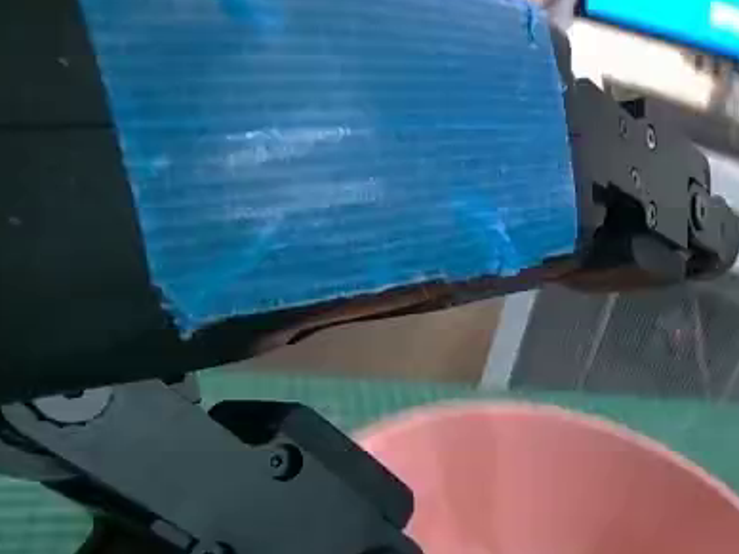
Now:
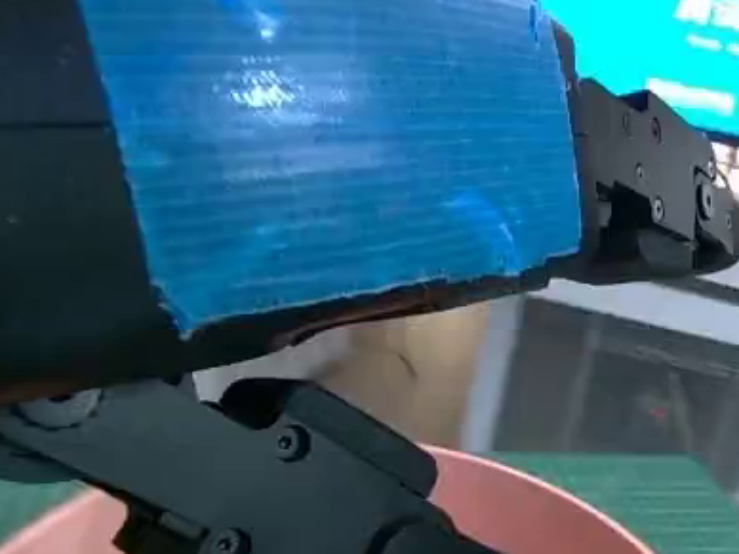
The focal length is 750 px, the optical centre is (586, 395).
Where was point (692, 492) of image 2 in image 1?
out of view
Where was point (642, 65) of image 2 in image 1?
out of view
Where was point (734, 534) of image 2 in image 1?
out of view
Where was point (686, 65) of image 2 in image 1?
out of view
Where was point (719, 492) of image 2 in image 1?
out of view
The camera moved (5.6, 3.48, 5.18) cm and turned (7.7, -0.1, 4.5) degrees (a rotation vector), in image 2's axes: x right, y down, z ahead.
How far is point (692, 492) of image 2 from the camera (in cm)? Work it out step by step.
In image 1: out of view, so can't triangulate
Depth ≈ 48.7 cm
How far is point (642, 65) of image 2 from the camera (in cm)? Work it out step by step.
In image 1: out of view, so can't triangulate
Depth ≈ 109.6 cm
